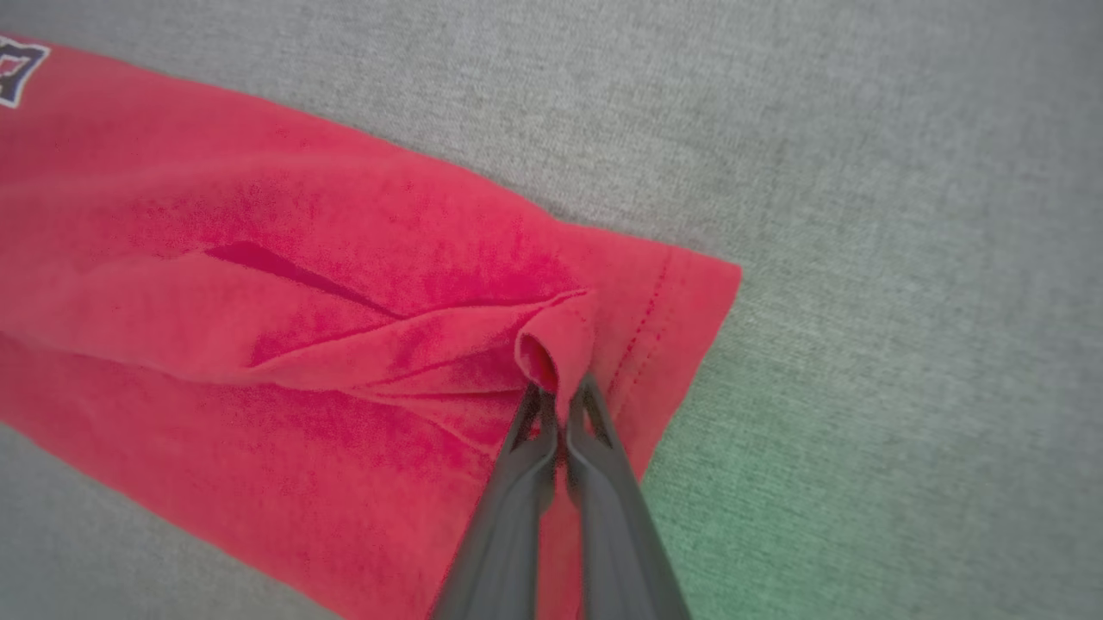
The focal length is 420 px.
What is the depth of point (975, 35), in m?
0.11
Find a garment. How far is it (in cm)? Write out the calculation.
Position in the image: (293, 302)
Endpoints: (240, 557), (388, 143)
Span in pixels = sqrt((388 - 240)**2 + (557 - 143)**2) = 440 px
True span ~ 13.4 cm
Depth = focal length * true span / span in pixels = 420 * 13.4 / 440 = 12.8 cm
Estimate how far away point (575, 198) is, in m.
0.12
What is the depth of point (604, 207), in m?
0.12
